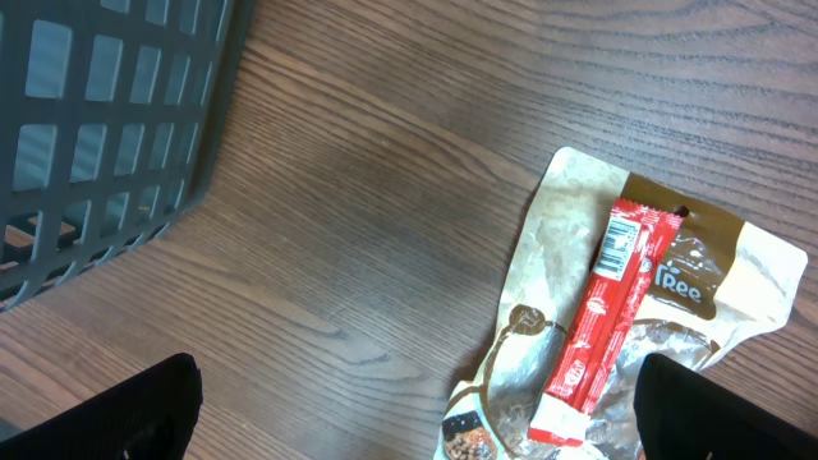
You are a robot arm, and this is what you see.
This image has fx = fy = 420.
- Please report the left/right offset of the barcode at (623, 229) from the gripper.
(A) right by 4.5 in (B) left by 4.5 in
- A
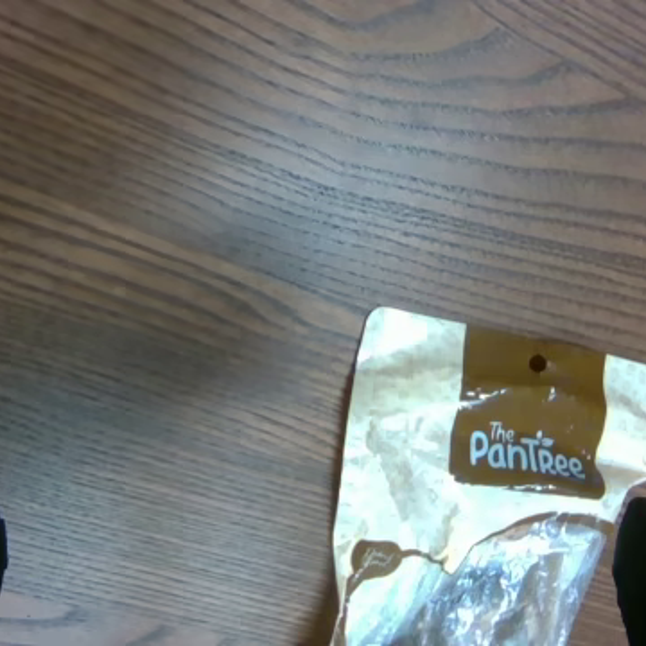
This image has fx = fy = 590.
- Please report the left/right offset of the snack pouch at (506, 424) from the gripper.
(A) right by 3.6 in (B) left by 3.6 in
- A
